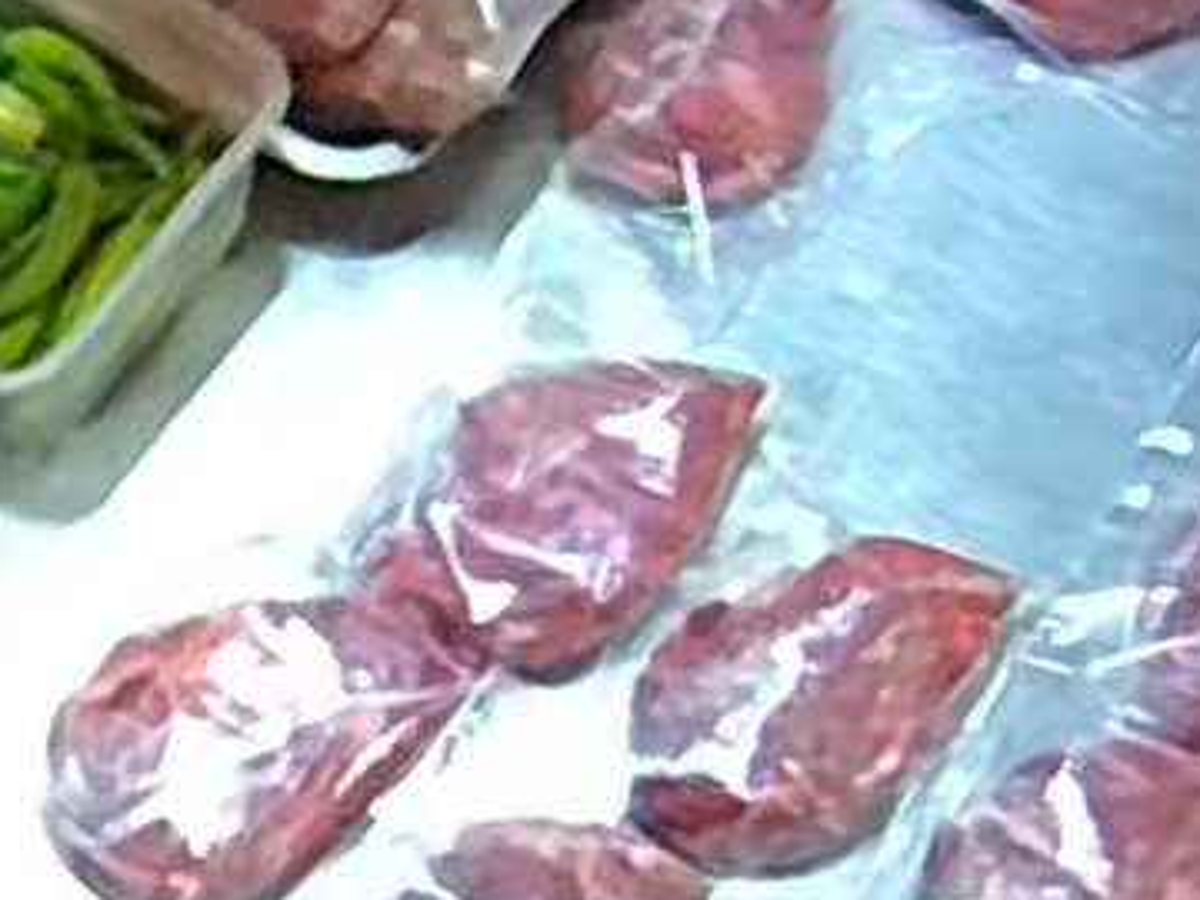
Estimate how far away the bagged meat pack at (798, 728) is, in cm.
76.4
